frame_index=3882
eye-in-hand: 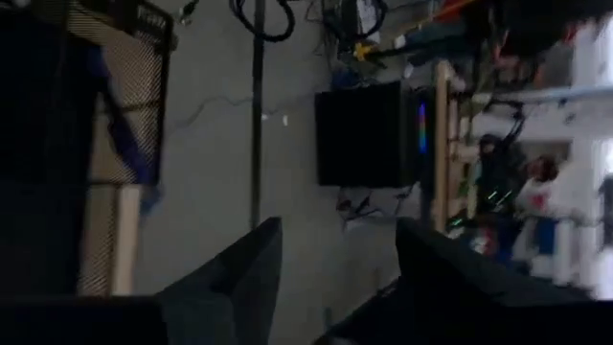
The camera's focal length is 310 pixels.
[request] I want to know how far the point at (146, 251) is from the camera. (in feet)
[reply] It's 3.7 ft away.
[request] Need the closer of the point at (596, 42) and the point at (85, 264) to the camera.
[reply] The point at (85, 264) is nearer.
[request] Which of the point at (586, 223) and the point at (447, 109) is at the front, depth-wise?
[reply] The point at (447, 109), I think.
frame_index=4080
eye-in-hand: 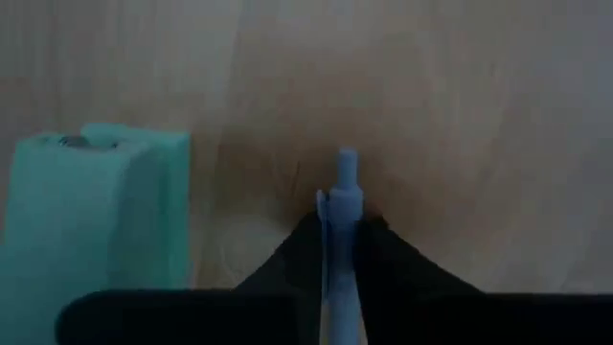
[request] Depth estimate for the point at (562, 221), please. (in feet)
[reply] Estimated at 0.3 ft.
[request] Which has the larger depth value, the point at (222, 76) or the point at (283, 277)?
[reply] The point at (222, 76).
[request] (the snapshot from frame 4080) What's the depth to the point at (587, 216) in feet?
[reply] It's 0.3 ft away.
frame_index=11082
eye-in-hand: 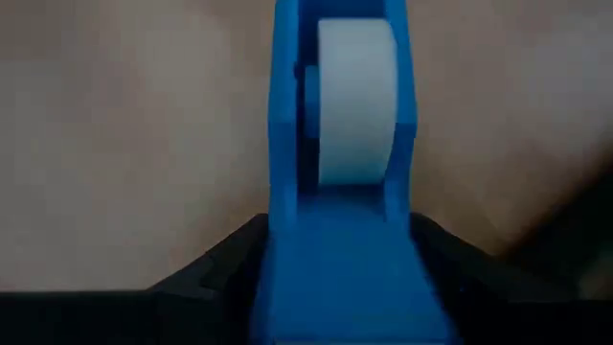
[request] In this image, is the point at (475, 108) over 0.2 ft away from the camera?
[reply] yes
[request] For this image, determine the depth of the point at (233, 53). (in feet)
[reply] 0.5 ft, roughly.
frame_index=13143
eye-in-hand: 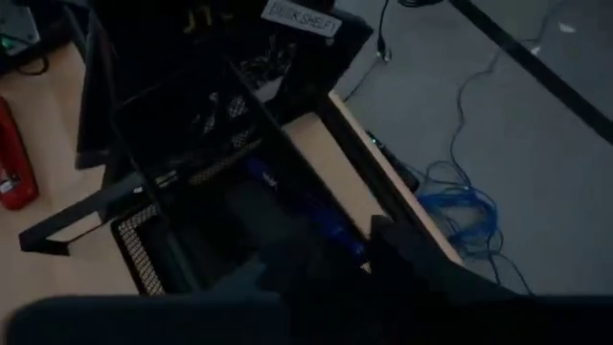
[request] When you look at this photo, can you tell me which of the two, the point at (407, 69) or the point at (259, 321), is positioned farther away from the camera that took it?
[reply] The point at (407, 69) is further.
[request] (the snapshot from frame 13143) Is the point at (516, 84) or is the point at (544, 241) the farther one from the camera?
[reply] Looks like the point at (516, 84).
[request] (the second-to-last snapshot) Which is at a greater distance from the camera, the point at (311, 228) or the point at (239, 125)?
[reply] The point at (239, 125) is farther.
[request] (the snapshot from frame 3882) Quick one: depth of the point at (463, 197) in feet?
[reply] The point at (463, 197) sits about 7.2 ft away.
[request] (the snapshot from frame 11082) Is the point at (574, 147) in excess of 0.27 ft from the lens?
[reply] yes
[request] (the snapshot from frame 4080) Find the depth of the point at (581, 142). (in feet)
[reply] It's about 0.3 ft away.
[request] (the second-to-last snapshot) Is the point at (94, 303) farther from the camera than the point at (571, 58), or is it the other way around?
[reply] The point at (571, 58) lies farther out.
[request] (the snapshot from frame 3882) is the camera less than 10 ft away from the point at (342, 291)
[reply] yes
